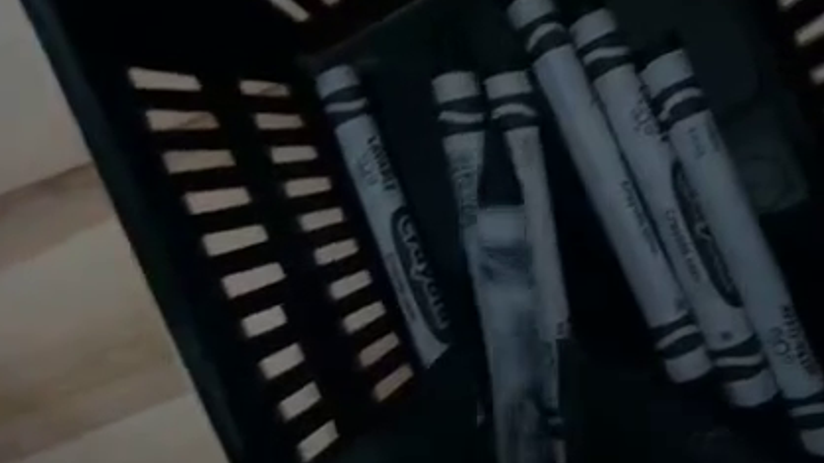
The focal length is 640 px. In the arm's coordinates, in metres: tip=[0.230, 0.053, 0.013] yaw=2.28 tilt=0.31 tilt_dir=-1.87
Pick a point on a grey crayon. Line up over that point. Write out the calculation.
Grey crayon: at (515, 412)
Going straight down, the gripper lands at: (527, 360)
Gap right in the image ~ -0.002 m
Gap up in the image ~ -0.010 m
Image right, in the arm's axes = (cos(yaw), sin(yaw)) = (cos(2.28), sin(2.28)) = (-0.651, 0.759)
Image up, in the arm's axes = (-sin(yaw), cos(yaw)) = (-0.759, -0.651)
Move = gap right * image right + gap up * image up = -0.002 * (-0.651, 0.759) + (-0.010) * (-0.759, -0.651) = (0.009, 0.005) m
New position = tip + move = (0.230, 0.053) + (0.009, 0.005) = (0.239, 0.058) m
Distance to move = sqrt(0.009**2 + 0.005**2) = 0.010 m
Lined up already (within 0.02 m)? 0.010 < 0.02, so yes
